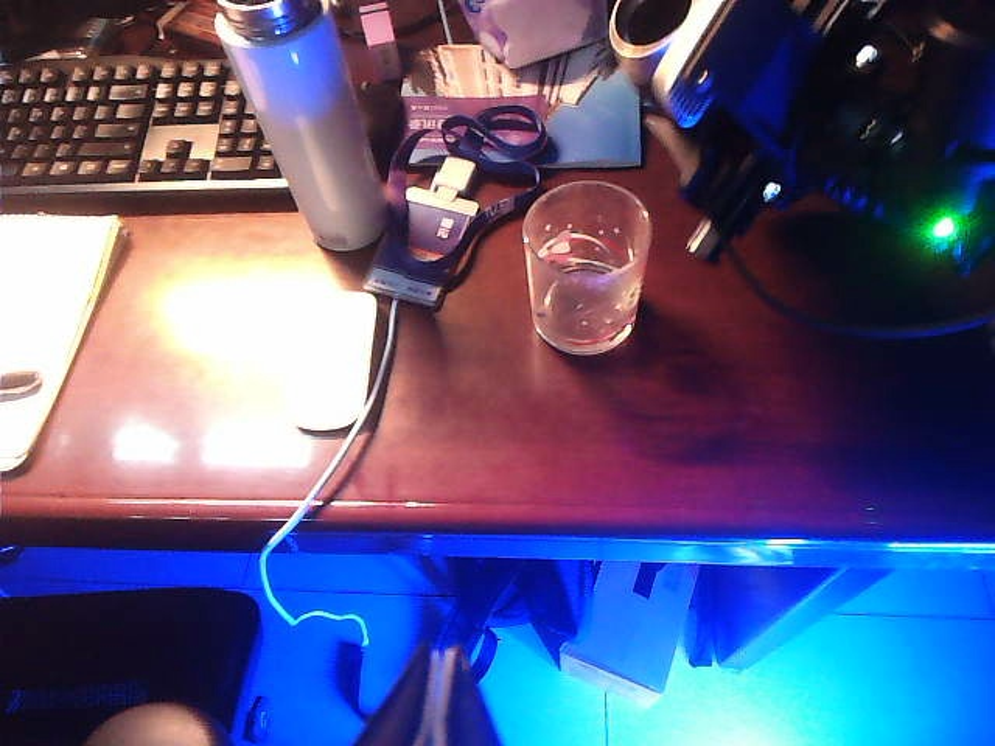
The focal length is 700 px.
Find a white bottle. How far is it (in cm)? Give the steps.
Pixel: (303, 132)
Edge pixels: (263, 133), (357, 102)
Size in pixels = √((357 - 263)² + (133 - 102)²) = 99 px
Physical size ≈ 6.5 cm
Depth = focal length · physical size / size in pixels = 700 · 6.5 / 99 = 46.0 cm
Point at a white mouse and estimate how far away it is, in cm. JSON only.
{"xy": [330, 358], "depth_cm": 49.7}
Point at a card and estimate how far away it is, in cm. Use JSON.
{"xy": [436, 218], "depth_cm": 55.7}
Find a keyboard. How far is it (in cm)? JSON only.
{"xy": [125, 125], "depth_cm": 60.0}
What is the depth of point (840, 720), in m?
1.21
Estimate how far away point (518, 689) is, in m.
1.26
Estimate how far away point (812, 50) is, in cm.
33.7
